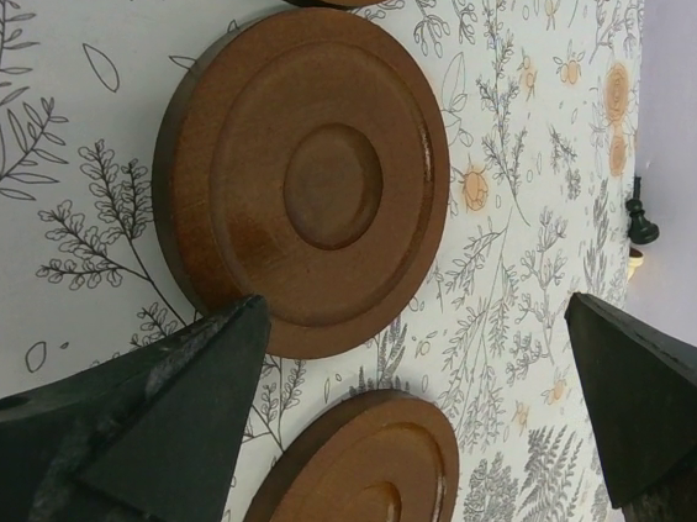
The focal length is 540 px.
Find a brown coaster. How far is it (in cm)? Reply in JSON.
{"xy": [302, 172], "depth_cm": 16.4}
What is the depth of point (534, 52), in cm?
26.5
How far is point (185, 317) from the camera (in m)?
0.149
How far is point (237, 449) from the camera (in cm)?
12.6
